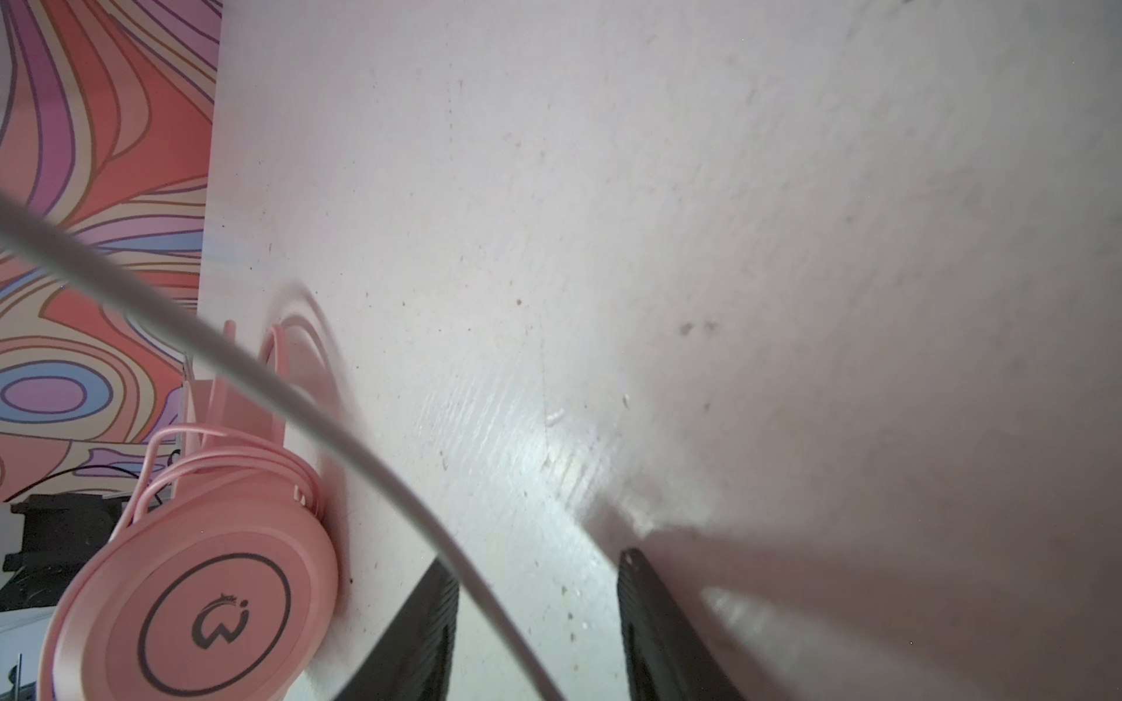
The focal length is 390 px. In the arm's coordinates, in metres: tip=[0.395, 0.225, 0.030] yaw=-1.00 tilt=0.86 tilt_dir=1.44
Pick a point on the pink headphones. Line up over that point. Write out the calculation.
Pink headphones: pixel (196, 607)
Spot straight below the gripper: (579, 547)
Error right in the picture ≈ -0.160 m
Error up in the picture ≈ -0.049 m
Picture right, in the arm's axes = (cos(yaw), sin(yaw)) = (cos(-1.00), sin(-1.00)) = (0.540, -0.841)
Picture up, in the arm's axes = (-sin(yaw), cos(yaw)) = (0.841, 0.540)
Move = error right × picture right + error up × picture up = -0.160 × (0.540, -0.841) + (-0.049) × (0.841, 0.540) = (-0.128, 0.108) m
Goal = tip + move = (0.395, 0.225) + (-0.128, 0.108) = (0.267, 0.333) m
Length of the move = √((-0.128)² + 0.108²) = 0.167 m
Lined up to begin with (within 0.02 m)? 0.167 ≥ 0.02, so no
